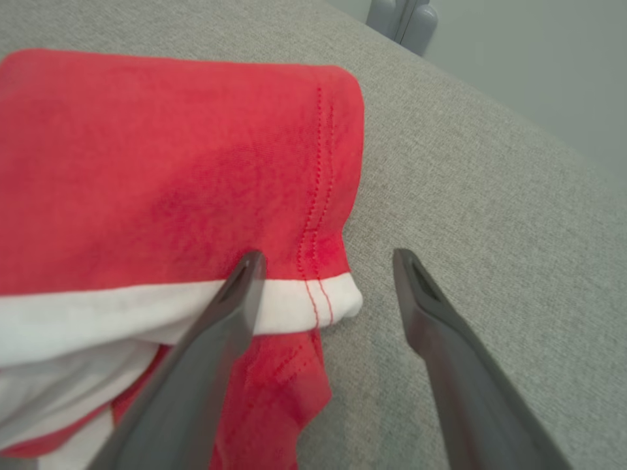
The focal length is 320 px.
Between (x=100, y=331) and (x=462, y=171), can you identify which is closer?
(x=100, y=331)

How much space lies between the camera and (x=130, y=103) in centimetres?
8.6

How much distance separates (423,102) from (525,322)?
13.7 cm

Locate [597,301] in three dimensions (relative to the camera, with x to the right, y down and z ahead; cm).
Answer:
(14.3, 3.4, 15.6)

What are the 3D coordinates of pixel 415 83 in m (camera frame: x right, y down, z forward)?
(0.067, -0.099, 0.208)

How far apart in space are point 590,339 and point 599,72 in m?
0.425

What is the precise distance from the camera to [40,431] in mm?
80

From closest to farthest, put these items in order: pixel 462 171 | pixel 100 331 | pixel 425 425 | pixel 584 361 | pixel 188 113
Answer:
pixel 100 331 → pixel 188 113 → pixel 425 425 → pixel 584 361 → pixel 462 171

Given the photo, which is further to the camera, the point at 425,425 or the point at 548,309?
the point at 548,309

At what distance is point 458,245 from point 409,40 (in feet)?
1.556

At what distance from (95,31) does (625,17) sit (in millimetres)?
520

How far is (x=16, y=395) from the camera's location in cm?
7.0

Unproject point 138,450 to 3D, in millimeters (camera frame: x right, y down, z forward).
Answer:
(-28, 34, 50)

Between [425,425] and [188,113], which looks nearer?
[188,113]

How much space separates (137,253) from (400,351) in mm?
102

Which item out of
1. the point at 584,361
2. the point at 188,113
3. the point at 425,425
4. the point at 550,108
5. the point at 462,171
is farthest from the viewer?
the point at 550,108

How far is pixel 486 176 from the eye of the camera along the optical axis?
0.179 meters

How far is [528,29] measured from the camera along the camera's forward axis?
0.406 metres

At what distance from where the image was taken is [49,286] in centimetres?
6.6

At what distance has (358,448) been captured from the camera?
0.113m

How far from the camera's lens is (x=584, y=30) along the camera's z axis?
37.0 centimetres

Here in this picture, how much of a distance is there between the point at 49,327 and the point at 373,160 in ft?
0.476

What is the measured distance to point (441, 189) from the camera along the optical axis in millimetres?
168
